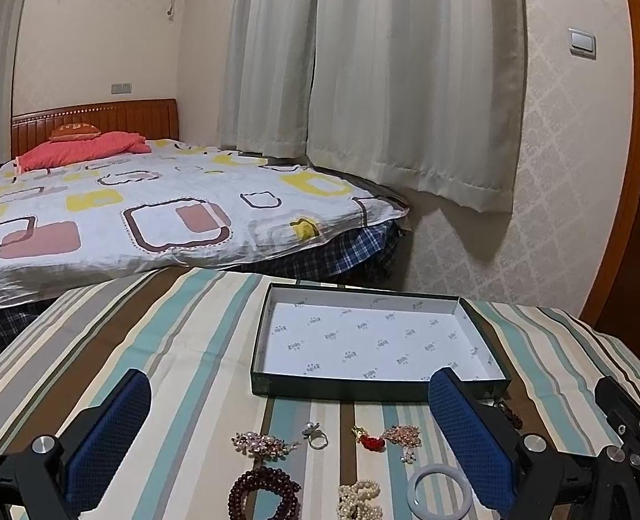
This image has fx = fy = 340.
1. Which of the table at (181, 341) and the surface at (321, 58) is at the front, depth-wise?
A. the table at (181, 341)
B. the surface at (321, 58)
A
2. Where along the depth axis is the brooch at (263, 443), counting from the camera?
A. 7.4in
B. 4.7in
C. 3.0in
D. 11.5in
D
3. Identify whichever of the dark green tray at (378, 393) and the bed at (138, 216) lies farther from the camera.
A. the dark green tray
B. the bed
B
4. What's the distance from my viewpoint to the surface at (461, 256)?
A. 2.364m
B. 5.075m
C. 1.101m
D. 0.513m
C
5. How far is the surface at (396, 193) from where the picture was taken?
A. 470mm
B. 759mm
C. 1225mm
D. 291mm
C
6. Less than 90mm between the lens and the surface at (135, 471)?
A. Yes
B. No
B
